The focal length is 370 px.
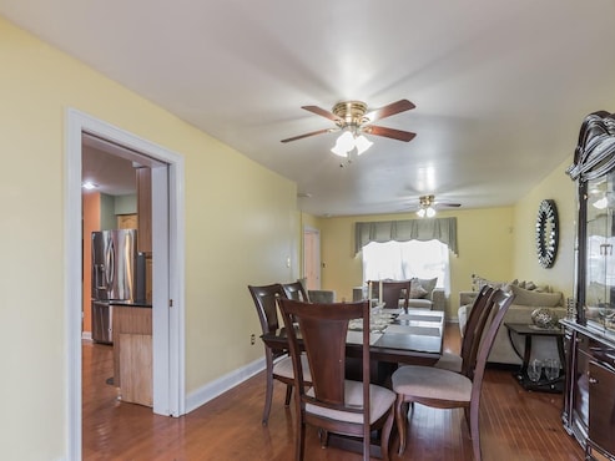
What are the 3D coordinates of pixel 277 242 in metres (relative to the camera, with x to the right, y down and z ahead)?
(-0.40, 0.15, 4.76)

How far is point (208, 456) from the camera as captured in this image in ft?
7.70

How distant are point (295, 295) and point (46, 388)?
2.10 meters

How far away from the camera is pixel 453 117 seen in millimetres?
3017

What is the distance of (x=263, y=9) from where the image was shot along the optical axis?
1.67 metres

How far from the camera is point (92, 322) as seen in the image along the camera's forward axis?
546 cm

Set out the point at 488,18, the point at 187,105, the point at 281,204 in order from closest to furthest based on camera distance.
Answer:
the point at 488,18 → the point at 187,105 → the point at 281,204

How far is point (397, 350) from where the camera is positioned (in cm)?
220

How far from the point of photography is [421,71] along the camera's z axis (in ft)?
7.47

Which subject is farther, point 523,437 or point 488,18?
point 523,437

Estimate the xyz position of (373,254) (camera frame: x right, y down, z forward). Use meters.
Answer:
(1.58, 0.59, 9.24)

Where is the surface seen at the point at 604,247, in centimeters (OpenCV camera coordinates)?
(186, 11, 252)

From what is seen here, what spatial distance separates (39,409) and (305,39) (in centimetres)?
232

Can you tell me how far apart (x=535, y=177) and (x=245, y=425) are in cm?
481

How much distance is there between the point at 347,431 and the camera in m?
2.10

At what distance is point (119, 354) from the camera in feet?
10.8

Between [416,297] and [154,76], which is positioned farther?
[416,297]

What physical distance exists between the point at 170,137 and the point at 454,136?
97.2 inches

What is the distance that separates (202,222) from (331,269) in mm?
6554

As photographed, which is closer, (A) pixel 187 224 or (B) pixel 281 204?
(A) pixel 187 224

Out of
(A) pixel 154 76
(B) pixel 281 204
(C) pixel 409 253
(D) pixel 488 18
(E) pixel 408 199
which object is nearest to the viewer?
(D) pixel 488 18

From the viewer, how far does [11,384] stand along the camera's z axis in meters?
1.68

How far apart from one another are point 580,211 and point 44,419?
3.66 m
